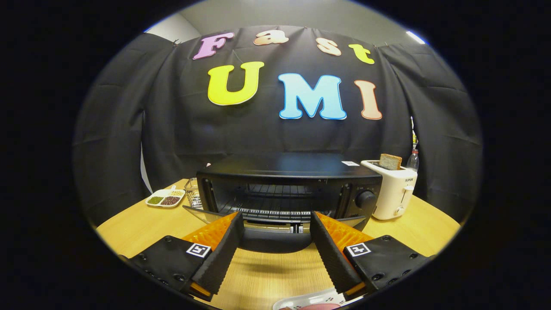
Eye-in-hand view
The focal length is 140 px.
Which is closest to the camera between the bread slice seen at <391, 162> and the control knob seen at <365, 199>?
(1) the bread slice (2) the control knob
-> 2
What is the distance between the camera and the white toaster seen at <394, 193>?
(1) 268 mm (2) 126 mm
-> 1
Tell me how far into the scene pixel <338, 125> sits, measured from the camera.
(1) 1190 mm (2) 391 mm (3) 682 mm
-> 3
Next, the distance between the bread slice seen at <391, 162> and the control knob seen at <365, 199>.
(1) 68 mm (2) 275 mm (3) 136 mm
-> 2
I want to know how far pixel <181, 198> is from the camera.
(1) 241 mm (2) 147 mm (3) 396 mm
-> 3
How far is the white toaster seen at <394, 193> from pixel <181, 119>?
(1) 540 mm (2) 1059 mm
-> 2
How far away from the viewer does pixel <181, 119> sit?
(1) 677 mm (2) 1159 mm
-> 1
